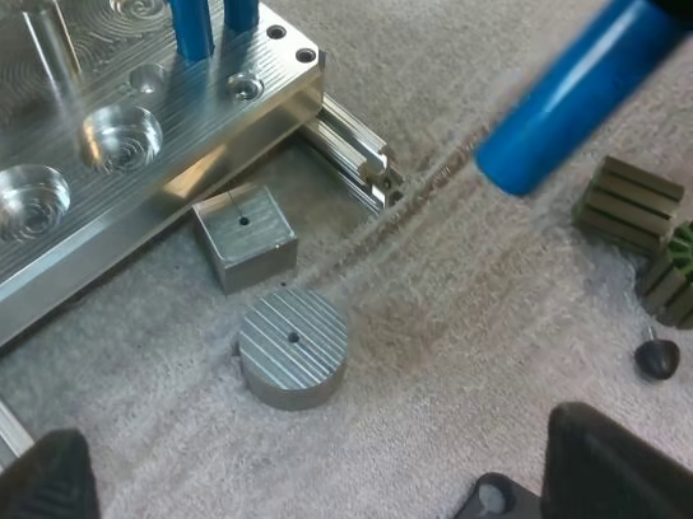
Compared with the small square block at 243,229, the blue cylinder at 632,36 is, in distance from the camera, closer.
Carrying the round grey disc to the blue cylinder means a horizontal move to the right in the frame.
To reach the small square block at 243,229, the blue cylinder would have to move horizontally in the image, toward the left.
